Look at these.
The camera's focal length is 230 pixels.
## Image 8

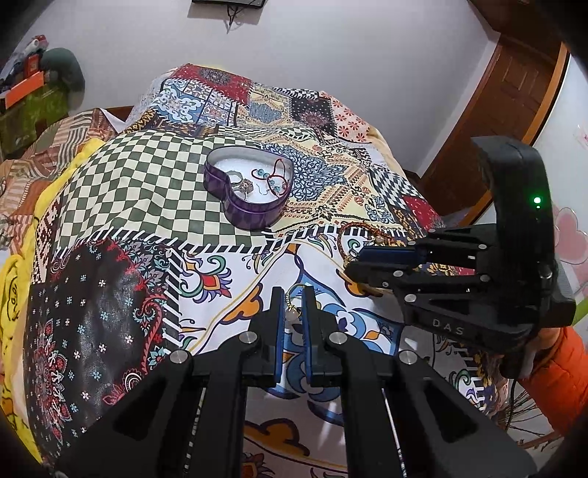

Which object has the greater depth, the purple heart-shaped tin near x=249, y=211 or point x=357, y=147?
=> point x=357, y=147
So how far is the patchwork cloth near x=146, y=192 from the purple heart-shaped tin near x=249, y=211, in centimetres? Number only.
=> 10.9
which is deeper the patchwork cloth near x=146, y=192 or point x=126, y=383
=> patchwork cloth near x=146, y=192
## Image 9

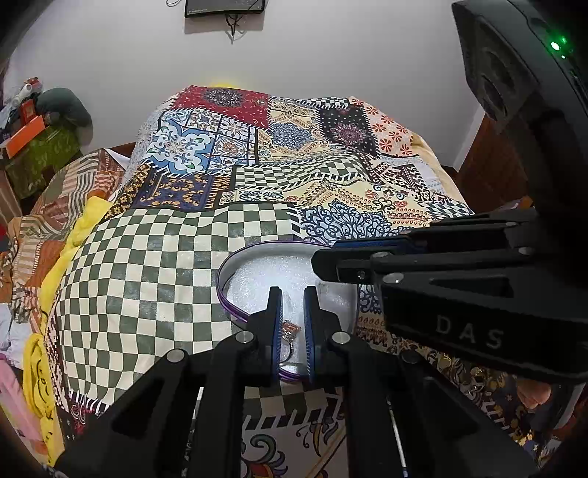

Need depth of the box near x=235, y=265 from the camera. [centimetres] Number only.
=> 16.1
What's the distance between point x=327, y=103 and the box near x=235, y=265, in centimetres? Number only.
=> 61.4
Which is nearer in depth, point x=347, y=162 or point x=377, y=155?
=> point x=347, y=162
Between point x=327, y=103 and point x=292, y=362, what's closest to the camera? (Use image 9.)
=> point x=292, y=362
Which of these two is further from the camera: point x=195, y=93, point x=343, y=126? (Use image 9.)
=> point x=343, y=126
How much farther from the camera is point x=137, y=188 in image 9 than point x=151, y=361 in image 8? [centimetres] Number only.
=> 13.1
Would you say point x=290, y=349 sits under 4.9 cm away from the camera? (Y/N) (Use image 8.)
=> N
